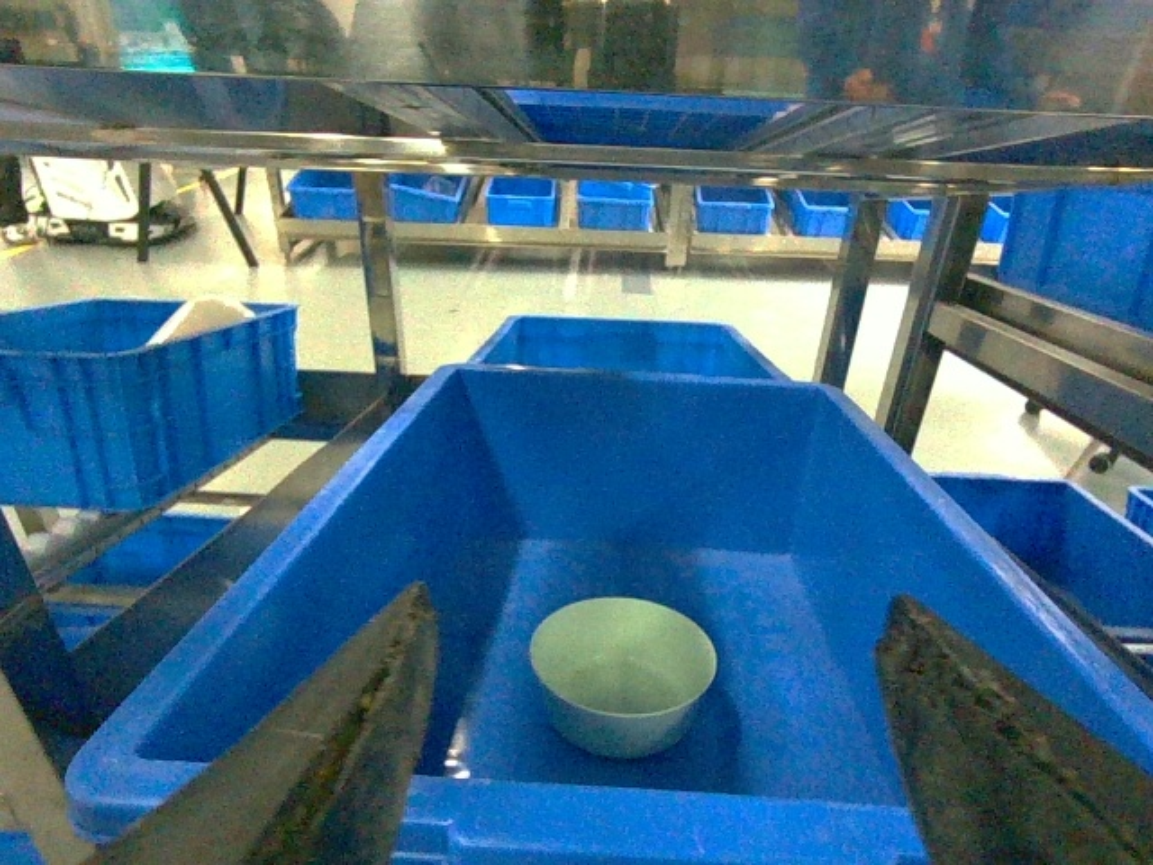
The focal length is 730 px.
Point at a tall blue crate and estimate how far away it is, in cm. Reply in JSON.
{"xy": [550, 343], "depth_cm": 104.1}
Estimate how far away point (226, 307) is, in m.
0.968
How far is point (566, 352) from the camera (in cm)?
104.5
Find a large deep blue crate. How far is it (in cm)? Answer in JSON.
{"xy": [114, 422], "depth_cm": 69.3}
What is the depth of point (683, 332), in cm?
105.2
